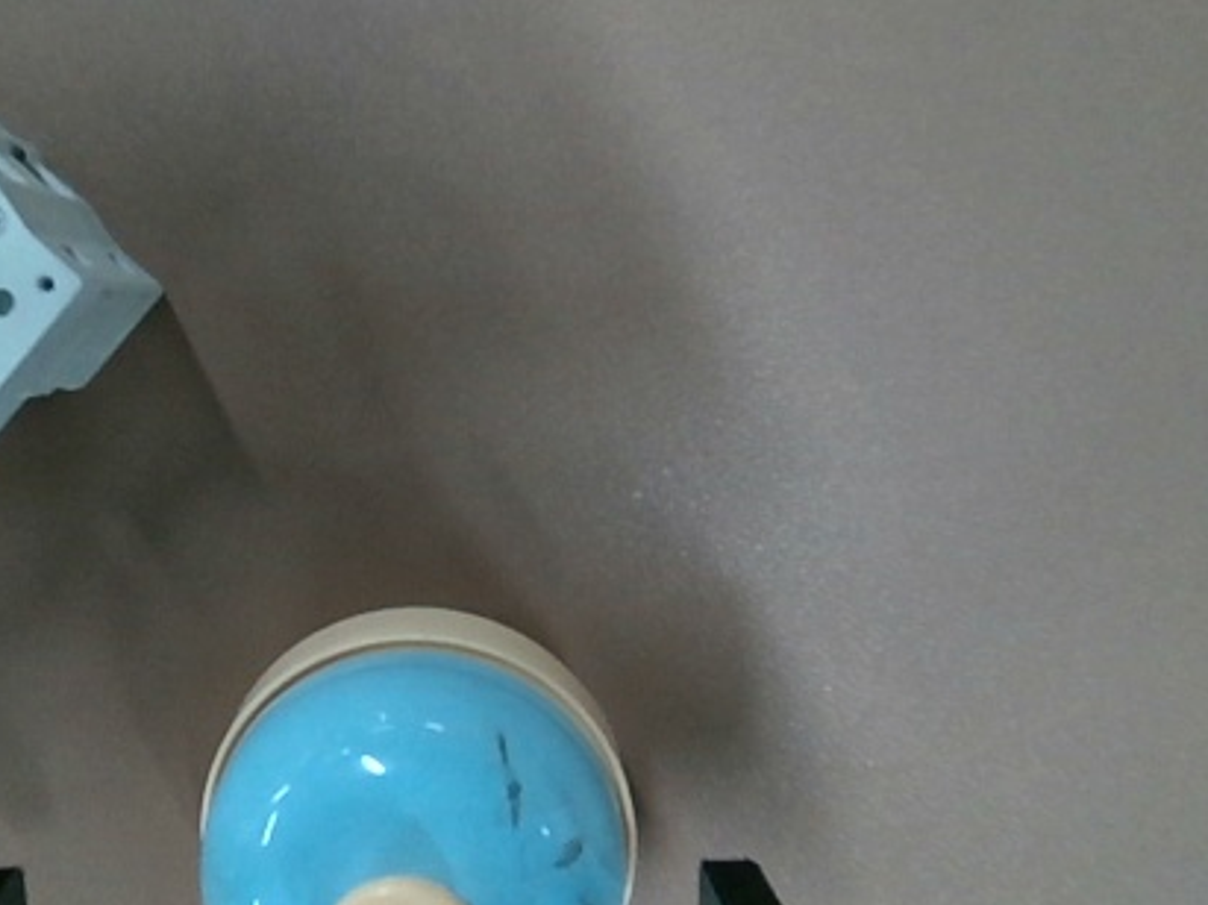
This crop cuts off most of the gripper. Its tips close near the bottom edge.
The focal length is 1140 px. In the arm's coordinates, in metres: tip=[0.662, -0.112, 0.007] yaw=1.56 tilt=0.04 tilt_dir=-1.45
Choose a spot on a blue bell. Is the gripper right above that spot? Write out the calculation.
Blue bell: at (418, 882)
Where the gripper would land: (363, 882)
Gap right in the image ≈ 0.010 m
Gap up in the image ≈ 0.015 m
Image right, in the arm's axes = (cos(yaw), sin(yaw)) = (cos(1.56), sin(1.56)) = (0.011, 1.000)
Image up, in the arm's axes = (-sin(yaw), cos(yaw)) = (-1.000, 0.011)
Move = gap right * image right + gap up * image up = 0.010 * (0.011, 1.000) + 0.015 * (-1.000, 0.011) = (-0.015, 0.010) m
Goal = tip + move = (0.662, -0.112) + (-0.015, 0.010) = (0.647, -0.102) m
Distance to move = sqrt((-0.015)^2 + 0.010^2) = 0.018 m
Lined up (within 0.02 m)? 0.018 < 0.02, so yes
